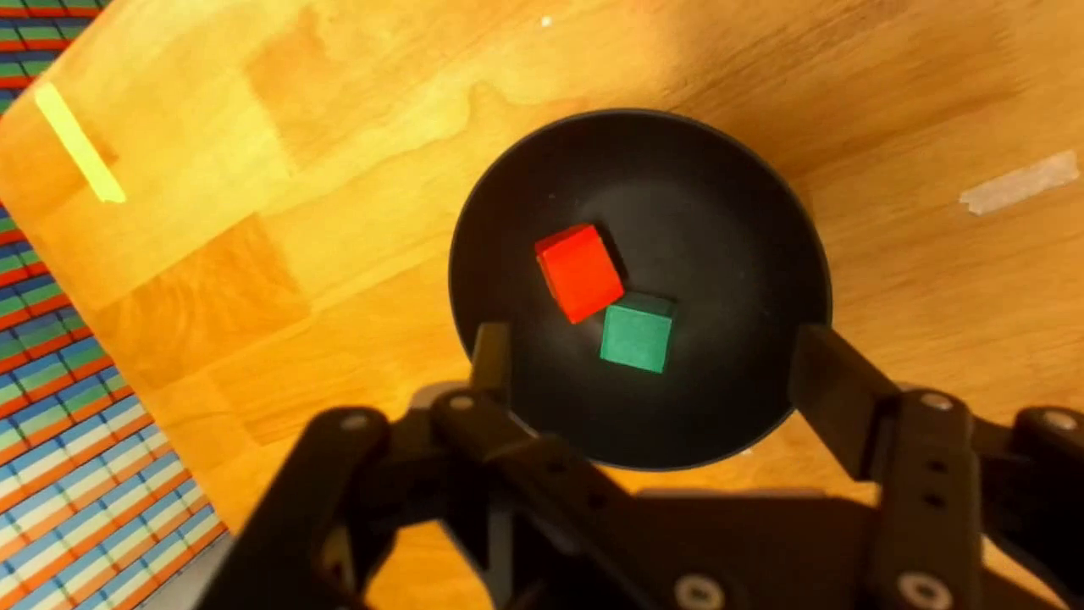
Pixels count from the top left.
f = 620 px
If this image were a map with north pointing up, which of the green block at <638, 324> or the white tape strip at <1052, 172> would lie further north? The white tape strip.
Which is nearer to bumping into the top border of the picture: the white tape strip or the green block at <638, 324>? The white tape strip.
Which side edge of the image is the white tape strip not close to, right or left? Left.
Is the white tape strip's pixel x-coordinate greater than half the image width? Yes.
